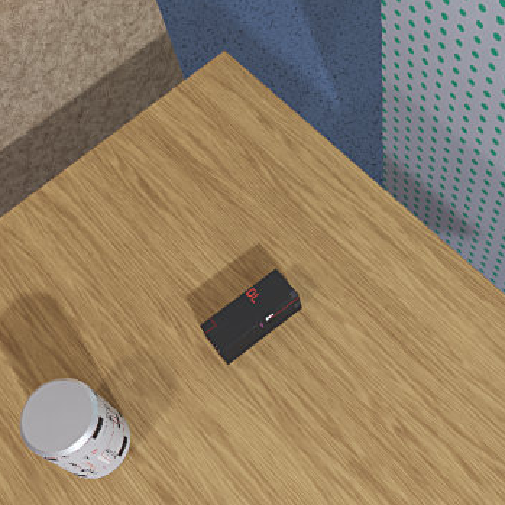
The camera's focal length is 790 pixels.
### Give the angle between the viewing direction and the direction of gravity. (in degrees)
28

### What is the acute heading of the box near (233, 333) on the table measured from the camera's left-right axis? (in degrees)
37

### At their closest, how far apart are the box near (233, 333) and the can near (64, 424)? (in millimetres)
117

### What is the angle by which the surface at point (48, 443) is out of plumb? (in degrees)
89

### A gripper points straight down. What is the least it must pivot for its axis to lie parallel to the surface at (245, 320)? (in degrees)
89

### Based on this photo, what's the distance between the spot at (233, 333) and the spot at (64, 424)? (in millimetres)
189

